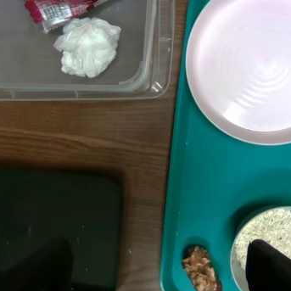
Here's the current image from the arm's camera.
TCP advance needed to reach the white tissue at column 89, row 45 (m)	0.251
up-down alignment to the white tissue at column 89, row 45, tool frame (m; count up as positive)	0.046
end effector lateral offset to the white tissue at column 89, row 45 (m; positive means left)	0.077
